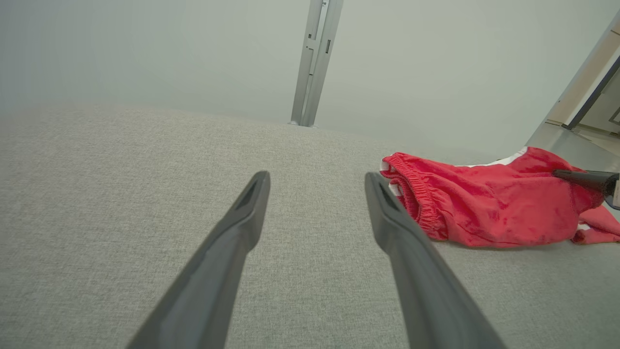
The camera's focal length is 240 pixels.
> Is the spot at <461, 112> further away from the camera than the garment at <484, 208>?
Yes
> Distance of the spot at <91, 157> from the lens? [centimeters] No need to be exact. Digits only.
27
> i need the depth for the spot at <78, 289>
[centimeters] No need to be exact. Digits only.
16
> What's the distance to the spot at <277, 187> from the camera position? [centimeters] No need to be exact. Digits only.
28
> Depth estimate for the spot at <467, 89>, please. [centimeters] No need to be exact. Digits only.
80
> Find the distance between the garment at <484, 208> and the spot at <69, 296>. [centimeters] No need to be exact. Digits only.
39
